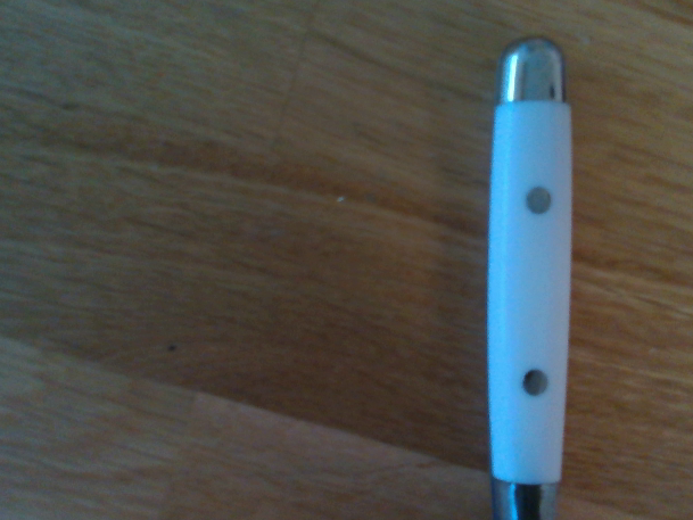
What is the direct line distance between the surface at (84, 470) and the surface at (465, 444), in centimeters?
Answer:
~8cm.
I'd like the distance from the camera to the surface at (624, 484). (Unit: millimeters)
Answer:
~146mm.
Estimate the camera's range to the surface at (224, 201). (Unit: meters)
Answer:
~0.14m.
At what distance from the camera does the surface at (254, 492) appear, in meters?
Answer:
~0.14m.
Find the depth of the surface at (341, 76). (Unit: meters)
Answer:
~0.15m.
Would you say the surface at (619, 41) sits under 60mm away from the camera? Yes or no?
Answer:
No.
